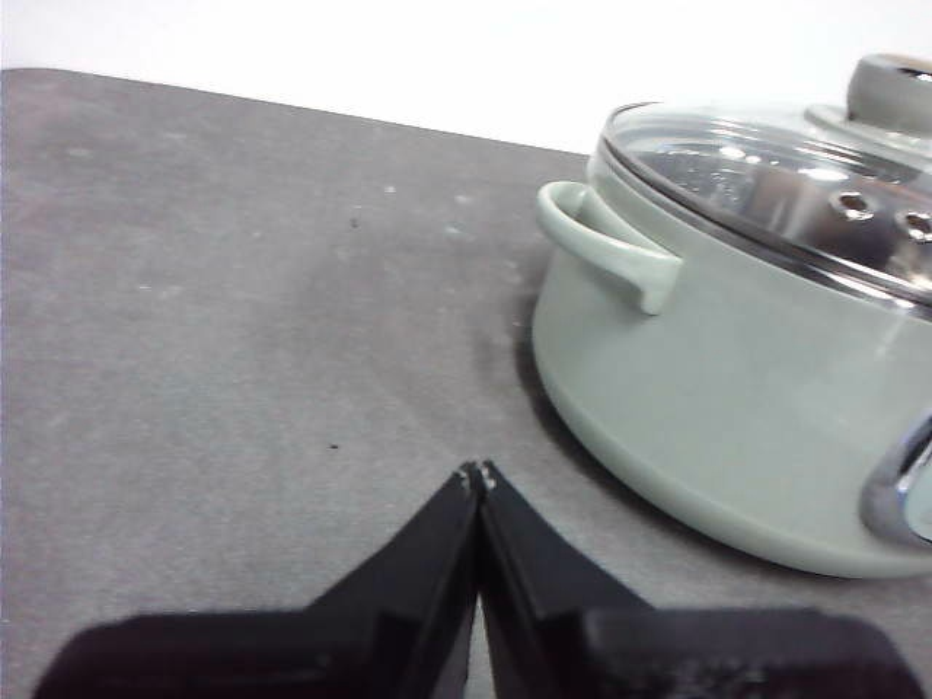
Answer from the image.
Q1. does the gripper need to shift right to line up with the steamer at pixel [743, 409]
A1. yes

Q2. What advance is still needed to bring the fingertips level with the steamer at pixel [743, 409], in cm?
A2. approx. 10.4 centimeters

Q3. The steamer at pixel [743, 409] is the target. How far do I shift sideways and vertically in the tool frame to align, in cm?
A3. 9.7 centimeters to the right; 3.3 centimeters down

